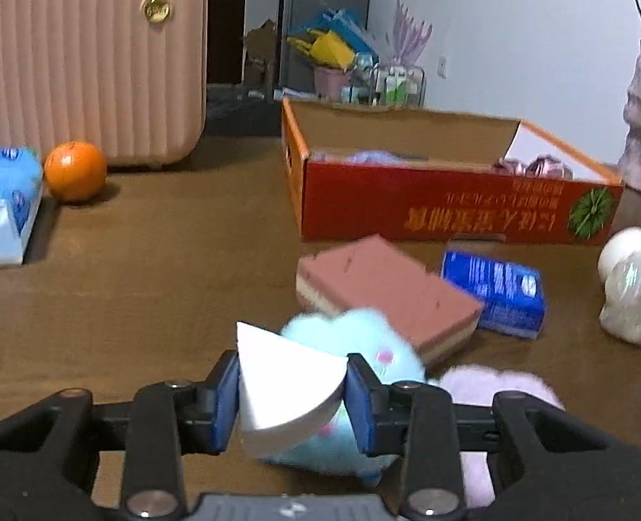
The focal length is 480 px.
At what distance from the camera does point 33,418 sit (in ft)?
0.263

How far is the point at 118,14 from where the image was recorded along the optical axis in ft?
1.304

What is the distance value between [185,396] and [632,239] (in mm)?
369

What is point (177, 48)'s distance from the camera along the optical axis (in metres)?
0.432

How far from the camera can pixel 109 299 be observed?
0.994 feet

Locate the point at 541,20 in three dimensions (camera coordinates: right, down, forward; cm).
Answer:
(65.8, -69.2, 118.1)

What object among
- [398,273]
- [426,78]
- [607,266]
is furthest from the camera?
[426,78]

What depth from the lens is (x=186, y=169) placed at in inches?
20.30

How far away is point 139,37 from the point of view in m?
0.416

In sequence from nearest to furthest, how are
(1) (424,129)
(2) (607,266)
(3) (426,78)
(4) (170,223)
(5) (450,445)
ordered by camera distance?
(5) (450,445) < (2) (607,266) < (4) (170,223) < (1) (424,129) < (3) (426,78)

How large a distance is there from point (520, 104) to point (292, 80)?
1896 millimetres

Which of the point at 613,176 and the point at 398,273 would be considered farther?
the point at 613,176

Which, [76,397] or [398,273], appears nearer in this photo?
[76,397]

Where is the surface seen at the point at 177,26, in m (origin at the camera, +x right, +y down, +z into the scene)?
(-0.139, -0.230, 0.420)

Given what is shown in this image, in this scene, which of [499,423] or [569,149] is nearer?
[499,423]

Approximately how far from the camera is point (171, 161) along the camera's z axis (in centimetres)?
49.6

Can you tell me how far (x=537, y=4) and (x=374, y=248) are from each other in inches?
50.98

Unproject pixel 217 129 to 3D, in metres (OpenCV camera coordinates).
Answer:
(-0.276, -0.353, 1.251)

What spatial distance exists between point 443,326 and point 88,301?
22.7 cm

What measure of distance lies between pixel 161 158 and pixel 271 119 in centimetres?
81.2

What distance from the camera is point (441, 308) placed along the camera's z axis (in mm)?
276

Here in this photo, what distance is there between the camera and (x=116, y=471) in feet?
0.619

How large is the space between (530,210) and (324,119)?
276mm
